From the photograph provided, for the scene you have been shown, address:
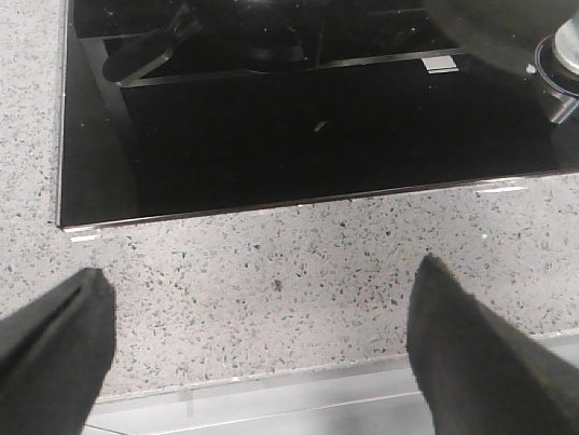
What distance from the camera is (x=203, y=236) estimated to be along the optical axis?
27.9 cm

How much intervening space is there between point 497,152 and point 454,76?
0.057 meters

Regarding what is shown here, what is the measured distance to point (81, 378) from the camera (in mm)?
95

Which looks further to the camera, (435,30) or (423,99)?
(435,30)

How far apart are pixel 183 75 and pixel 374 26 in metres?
0.128

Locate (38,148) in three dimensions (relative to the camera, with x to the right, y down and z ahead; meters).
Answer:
(-0.142, -0.039, 0.295)

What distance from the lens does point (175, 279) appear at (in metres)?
0.269

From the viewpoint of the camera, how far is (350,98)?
316 mm

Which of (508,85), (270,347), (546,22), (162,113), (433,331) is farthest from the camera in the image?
(546,22)

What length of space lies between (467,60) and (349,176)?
0.115m

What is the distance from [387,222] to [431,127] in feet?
0.219

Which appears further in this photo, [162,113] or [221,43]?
[221,43]

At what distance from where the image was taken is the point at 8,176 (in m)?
0.287

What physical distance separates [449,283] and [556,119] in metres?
0.258

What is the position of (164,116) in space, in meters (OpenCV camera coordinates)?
(-0.073, -0.059, 0.305)

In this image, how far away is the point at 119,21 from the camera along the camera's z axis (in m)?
0.334

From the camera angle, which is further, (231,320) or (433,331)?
(231,320)

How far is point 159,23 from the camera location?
33.5 centimetres

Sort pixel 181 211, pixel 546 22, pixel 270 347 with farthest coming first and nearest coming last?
pixel 546 22 → pixel 181 211 → pixel 270 347

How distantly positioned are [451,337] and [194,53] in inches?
10.74

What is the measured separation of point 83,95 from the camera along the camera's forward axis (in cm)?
30.9

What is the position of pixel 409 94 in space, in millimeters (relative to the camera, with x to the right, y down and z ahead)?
(72, -75, 320)

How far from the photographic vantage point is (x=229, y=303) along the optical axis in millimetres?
265
